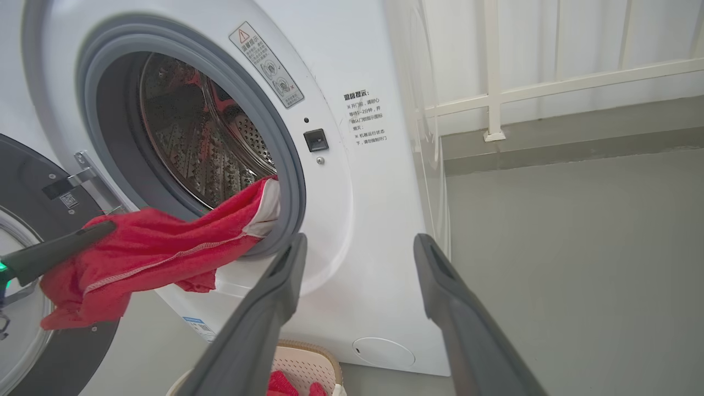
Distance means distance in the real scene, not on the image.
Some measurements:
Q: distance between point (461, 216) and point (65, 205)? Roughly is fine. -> Straight line: 85 cm.
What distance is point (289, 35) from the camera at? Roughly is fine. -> Maybe 21 cm.
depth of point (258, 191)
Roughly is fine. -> It's about 38 cm away.
